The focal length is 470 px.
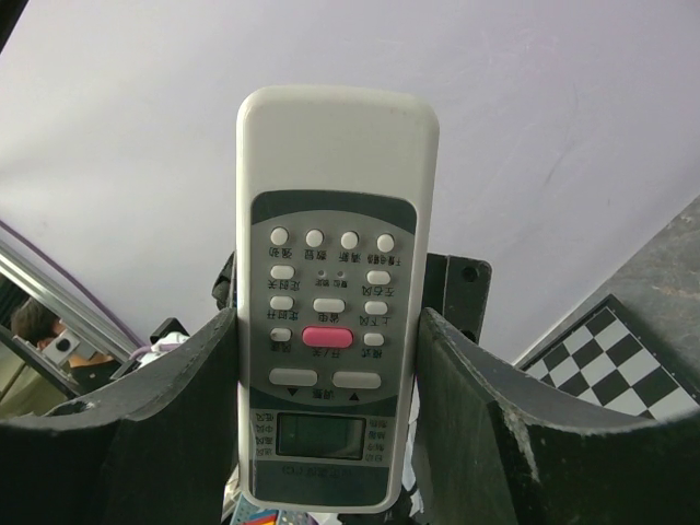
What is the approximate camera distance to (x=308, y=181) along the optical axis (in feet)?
0.43

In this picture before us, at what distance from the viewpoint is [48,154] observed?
2.499 feet

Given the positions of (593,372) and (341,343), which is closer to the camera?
(341,343)

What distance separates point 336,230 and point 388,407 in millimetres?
59

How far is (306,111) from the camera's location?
0.12m

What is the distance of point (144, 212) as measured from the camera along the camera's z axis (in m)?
0.78

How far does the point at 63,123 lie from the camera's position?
0.75 meters

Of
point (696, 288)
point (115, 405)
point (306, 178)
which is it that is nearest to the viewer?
point (115, 405)

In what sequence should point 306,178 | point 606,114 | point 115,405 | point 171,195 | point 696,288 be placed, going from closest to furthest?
point 115,405 → point 306,178 → point 696,288 → point 606,114 → point 171,195

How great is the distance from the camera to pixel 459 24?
0.68 metres

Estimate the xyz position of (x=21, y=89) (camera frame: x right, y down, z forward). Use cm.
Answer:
(-52.7, -27.8, 73.4)

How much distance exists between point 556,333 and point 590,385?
6.85 inches

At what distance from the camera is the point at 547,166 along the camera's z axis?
731mm

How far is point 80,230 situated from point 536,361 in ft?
2.48

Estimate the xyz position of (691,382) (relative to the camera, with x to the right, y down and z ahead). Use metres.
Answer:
(0.314, 0.110, 0.441)

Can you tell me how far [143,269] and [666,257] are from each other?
0.79 metres

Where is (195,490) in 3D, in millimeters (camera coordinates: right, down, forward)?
(-31, 45, 92)

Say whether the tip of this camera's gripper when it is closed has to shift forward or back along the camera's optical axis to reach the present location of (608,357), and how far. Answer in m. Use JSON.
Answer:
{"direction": "forward", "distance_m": 0.401}

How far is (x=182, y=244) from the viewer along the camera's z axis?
79.3 cm

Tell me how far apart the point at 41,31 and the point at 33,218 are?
0.989 ft

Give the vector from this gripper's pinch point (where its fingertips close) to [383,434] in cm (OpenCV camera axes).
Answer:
(1.7, 3.8, 0.2)

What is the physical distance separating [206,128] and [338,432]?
26.87 inches

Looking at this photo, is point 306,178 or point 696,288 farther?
point 696,288

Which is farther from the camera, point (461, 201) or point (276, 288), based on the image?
point (461, 201)

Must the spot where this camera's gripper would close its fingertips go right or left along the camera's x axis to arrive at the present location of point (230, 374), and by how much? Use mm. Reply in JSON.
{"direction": "left", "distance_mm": 24}

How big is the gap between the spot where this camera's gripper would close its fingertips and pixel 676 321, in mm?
534

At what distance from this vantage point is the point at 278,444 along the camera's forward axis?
0.15 meters
